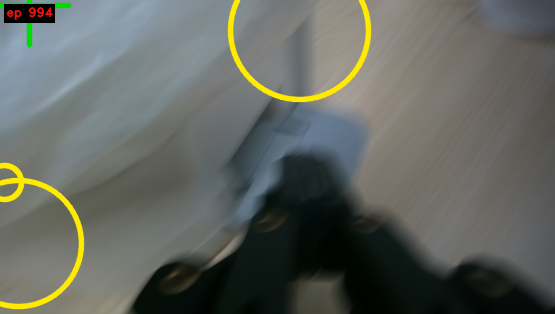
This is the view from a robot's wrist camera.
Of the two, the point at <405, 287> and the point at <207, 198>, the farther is the point at <207, 198>.
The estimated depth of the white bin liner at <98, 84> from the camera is 1.2 inches.
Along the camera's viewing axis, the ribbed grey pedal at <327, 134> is 5.0 inches out.
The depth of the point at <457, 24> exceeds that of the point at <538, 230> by 2.9 inches.
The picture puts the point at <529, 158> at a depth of 4.7 inches.
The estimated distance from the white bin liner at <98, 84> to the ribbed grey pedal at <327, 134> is 4.1 inches.
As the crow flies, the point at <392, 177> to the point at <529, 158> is 2.3 inches.
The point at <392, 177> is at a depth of 4.9 inches.
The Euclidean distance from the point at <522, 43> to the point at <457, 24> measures 1.4 inches.
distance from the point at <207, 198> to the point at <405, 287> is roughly 2.0 inches
